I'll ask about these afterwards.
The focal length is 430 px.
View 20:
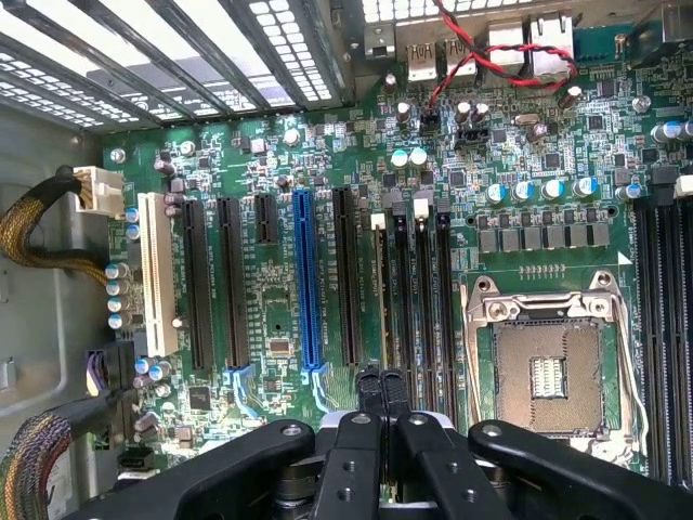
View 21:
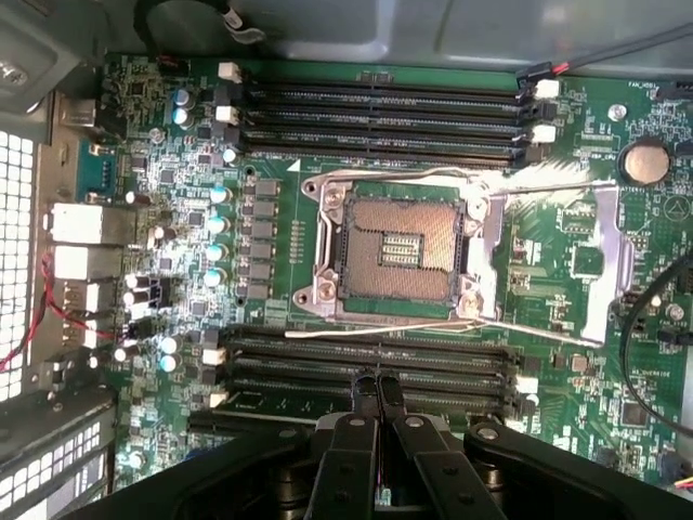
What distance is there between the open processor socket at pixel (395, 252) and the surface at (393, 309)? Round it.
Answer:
It comes to 3 cm.
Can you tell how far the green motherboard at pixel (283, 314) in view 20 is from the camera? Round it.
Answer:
It's roughly 23 cm from the lens.
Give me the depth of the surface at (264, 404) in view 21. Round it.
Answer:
I'd estimate 20 cm.
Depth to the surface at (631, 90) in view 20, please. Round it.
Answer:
20 cm.
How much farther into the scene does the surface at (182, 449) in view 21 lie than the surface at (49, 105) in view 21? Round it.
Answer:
by 3 cm
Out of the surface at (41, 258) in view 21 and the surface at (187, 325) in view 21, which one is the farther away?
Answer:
The more distant is the surface at (187, 325) in view 21.
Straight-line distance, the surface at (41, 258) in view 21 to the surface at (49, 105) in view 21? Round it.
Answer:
Around 7 cm.
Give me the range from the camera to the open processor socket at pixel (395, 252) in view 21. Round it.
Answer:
That's 21 cm.
